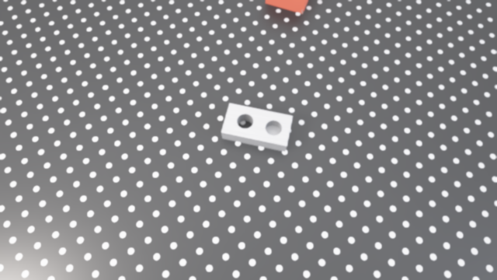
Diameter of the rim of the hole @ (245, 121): 0.7 inches
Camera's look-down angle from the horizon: 67°
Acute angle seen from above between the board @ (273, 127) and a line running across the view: 13°
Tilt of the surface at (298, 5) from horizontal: 90°
